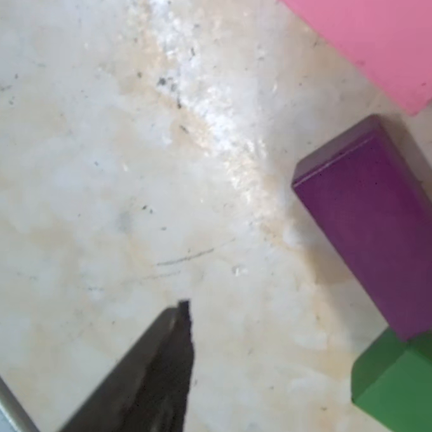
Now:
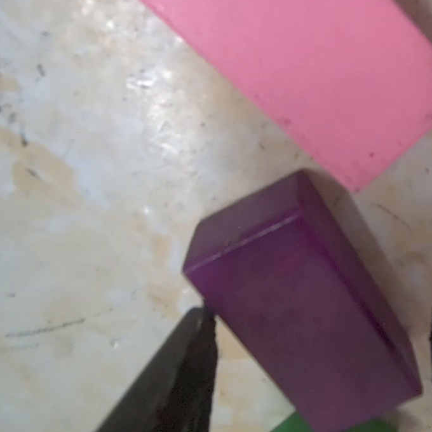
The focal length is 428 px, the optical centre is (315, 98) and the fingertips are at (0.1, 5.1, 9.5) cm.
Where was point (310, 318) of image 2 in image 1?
[385, 227]
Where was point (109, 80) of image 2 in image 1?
[237, 55]
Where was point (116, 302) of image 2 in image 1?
[237, 233]
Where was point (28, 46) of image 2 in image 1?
[186, 35]
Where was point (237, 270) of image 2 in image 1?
[330, 185]
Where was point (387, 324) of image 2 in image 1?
out of view
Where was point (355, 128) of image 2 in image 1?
[409, 65]
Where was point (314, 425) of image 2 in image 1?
[396, 329]
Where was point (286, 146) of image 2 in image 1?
[360, 97]
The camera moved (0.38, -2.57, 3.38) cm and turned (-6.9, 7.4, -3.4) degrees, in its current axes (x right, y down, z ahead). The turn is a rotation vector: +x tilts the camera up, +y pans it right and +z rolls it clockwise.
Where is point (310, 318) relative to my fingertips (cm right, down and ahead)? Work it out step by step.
Match in image 1: (385, 227)
Lens distortion: small
With the camera's turn undone = (385, 227) rotated by (6.9, -7.4, 3.4) degrees = (322, 173)
Parallax in y = 173 - 318 = -145 px
Pixels from centre = 173 - 98 = 75 px
Depth = (focal length * move down - pixels from centre * move ahead) / parallax = (428 * (-2.57) - 75 * 3.38) / (-145) = (-1099.96 - 253.5) / (-145) = -1353.46 / (-145) = 9.3 cm
Right of the camera ≈ -0.1 cm
Down from the camera ≈ 4.5 cm
Offset = (right, down, depth) - fingertips = (-0.1, 4.5, 9.3) - (0.1, 5.1, 9.5) = (-0.2, -0.6, -0.2) cm
Between the fingers? yes
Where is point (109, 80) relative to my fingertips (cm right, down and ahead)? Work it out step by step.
Match in image 1: (237, 55)
Lens distortion: small
With the camera's turn undone = (237, 55) rotated by (6.9, -7.4, 3.4) degrees = (180, -7)
Parallax in y = -7 - 80 = -87 px
Pixels from centre = -7 - 98 = -105 px
Depth = (focal length * move down - pixels from centre * move ahead) / parallax = (428 * (-2.57) - (-105) * 3.38) / (-87) = (-1099.96 - (-354.9)) / (-87) = -745.06 / (-87) = 8.6 cm
Right of the camera = (x - centre x) * depth / focal length = (109 - 315) * 8.6 / 428 = -4.1 cm
Down from the camera = (y - centre y) * depth / focal length = (80 - 98) * 8.6 / 428 = -0.4 cm
Offset = (right, down, depth) - fingertips = (-4.1, -0.4, 8.6) - (0.1, 5.1, 9.5) = (-4.2, -5.5, -0.9) cm
Between the fingers? no
